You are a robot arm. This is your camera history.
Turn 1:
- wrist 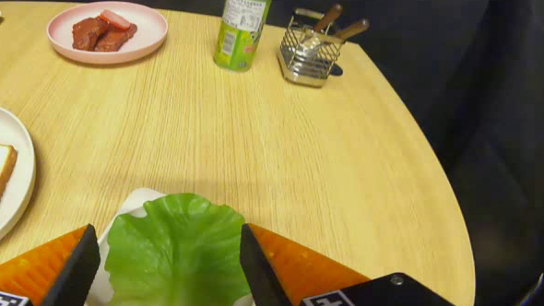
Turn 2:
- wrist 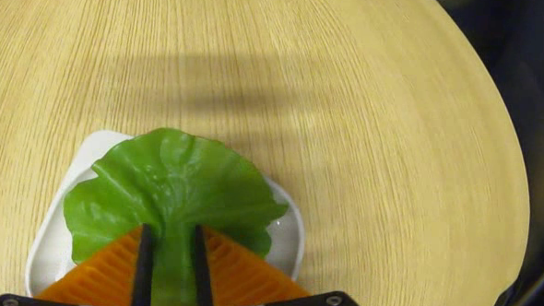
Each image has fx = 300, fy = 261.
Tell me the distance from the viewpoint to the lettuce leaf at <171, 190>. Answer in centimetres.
14.7

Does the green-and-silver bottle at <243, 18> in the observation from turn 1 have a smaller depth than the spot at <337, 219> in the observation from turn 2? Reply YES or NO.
NO.

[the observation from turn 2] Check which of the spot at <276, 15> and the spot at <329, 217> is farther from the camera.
spot at <276, 15>

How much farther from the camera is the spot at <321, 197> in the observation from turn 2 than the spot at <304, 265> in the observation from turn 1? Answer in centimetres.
7.5

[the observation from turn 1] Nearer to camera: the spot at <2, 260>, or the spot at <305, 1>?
spot at <2, 260>

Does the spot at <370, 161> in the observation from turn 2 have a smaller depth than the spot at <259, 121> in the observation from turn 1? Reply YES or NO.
YES.

